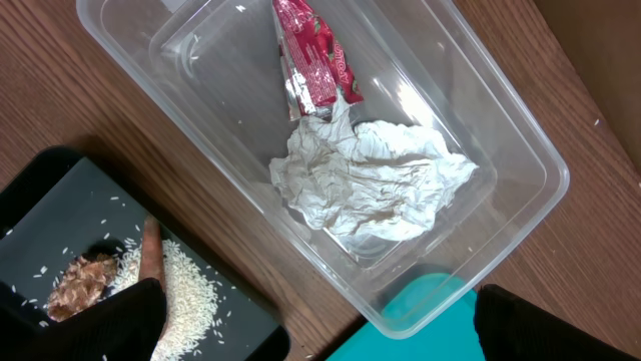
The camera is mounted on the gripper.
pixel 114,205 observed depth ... 29.8 cm.
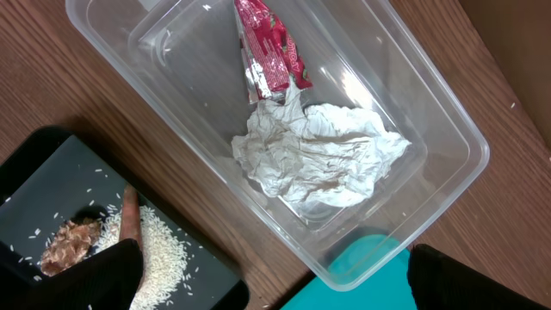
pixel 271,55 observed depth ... 27.0 cm.
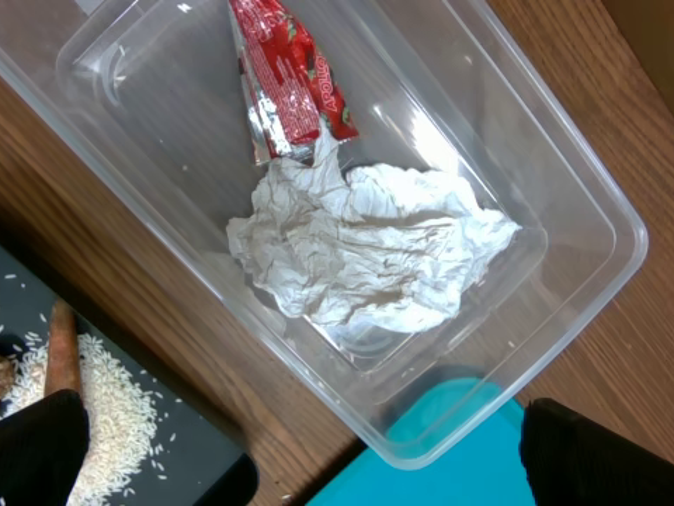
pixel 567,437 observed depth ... 8.3 cm.
